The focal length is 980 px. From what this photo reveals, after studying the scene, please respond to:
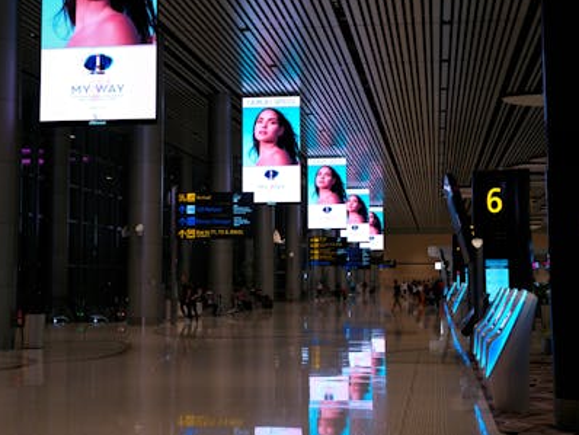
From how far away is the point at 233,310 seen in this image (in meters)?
38.1

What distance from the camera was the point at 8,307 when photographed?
18.1m

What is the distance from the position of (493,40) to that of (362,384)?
1576 centimetres

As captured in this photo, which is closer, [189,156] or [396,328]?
[396,328]

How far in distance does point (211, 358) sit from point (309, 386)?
467cm

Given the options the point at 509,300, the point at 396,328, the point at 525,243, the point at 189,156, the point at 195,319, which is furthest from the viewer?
the point at 189,156

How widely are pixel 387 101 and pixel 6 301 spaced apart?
1975 centimetres

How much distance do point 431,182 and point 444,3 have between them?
134ft

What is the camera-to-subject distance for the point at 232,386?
1220 cm

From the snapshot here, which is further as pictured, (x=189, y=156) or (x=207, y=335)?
(x=189, y=156)

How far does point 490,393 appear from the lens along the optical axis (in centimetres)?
1088

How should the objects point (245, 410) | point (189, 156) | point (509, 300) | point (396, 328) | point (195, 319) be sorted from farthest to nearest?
point (189, 156), point (195, 319), point (396, 328), point (509, 300), point (245, 410)

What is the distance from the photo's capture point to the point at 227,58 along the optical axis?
96.9ft

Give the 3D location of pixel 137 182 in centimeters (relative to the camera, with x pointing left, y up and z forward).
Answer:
(461, 106, 2954)

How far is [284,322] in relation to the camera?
30798mm

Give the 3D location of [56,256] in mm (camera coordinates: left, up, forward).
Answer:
(8378, -1404, 35044)

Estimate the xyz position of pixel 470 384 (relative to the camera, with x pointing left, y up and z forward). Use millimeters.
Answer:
(-2317, -2135, 12710)

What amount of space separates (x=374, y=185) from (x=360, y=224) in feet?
58.2

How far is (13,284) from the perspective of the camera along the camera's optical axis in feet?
59.8

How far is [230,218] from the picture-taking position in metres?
30.3

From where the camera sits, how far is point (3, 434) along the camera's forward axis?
843 cm

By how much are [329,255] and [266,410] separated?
42216 mm

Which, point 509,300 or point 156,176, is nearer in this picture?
point 509,300
